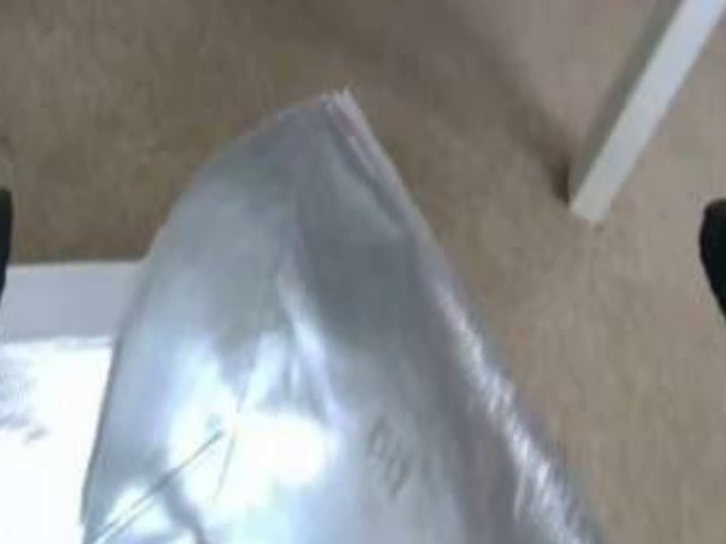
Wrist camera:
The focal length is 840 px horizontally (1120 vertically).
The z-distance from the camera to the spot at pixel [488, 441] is 29.7 centimetres.
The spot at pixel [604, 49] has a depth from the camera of 97.1 centimetres.
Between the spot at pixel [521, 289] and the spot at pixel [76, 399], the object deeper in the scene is the spot at pixel [521, 289].
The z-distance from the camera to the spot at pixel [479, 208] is 76.9 centimetres.
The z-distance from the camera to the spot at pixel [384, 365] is 32.8 centimetres.
